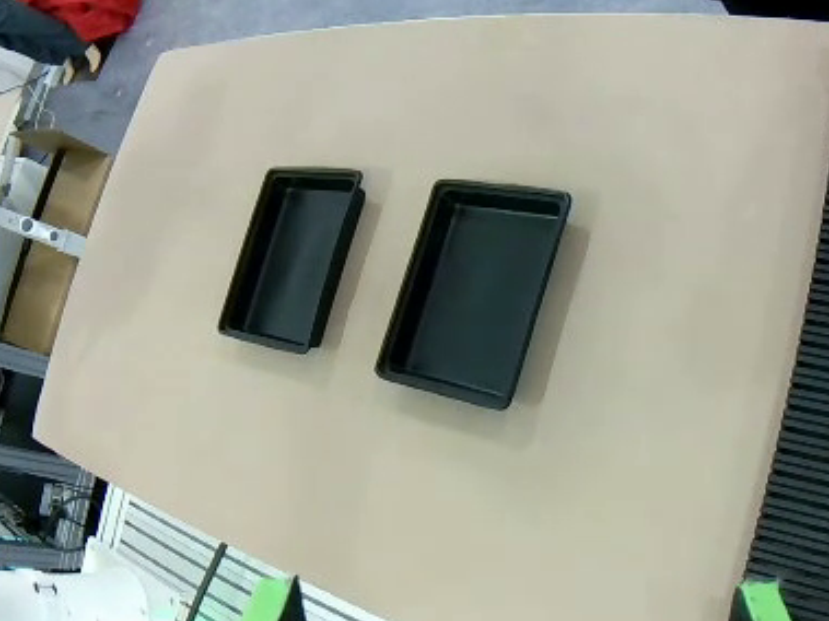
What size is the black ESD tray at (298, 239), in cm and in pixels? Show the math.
Real span ~ 19.2 cm
Edge pixels: (265, 344), (320, 169)
Span in pixels = sqrt((320 - 265)**2 + (344 - 169)**2) = 183 px
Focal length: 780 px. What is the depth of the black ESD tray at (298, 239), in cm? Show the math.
Depth = focal length * real span / span in pixels = 780 * 19.2 / 183 = 81.8 cm
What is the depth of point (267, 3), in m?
2.314
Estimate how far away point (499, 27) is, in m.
0.746
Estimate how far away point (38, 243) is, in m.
1.976
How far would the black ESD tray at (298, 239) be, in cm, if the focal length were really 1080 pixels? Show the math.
Depth = focal length * real span / span in pixels = 1080 * 19.2 / 183 = 113.3 cm
